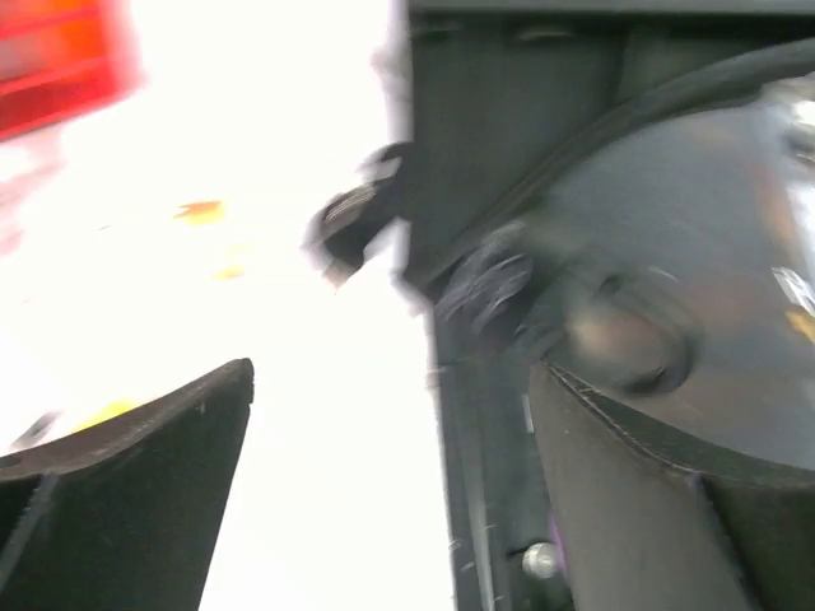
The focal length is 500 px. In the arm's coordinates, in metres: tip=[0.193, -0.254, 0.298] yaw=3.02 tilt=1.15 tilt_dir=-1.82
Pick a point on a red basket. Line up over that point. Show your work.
Red basket: pixel (69, 63)
Spot straight below the gripper: (313, 420)
Offset right in the picture ≈ -0.184 m
Offset up in the picture ≈ 0.234 m
Picture right, in the arm's axes = (cos(yaw), sin(yaw)) = (cos(3.02), sin(3.02)) = (-0.993, 0.121)
Picture up, in the arm's axes = (-sin(yaw), cos(yaw)) = (-0.121, -0.993)
Move = offset right × picture right + offset up × picture up = -0.184 × (-0.993, 0.121) + 0.234 × (-0.121, -0.993) = (0.154, -0.255) m
Target = tip + move = (0.193, -0.254) + (0.154, -0.255) = (0.347, -0.509) m
Length of the move = √(0.154² + (-0.255)²) = 0.298 m
Lined up before moving (within 0.02 m)? 0.298 ≥ 0.02, so no
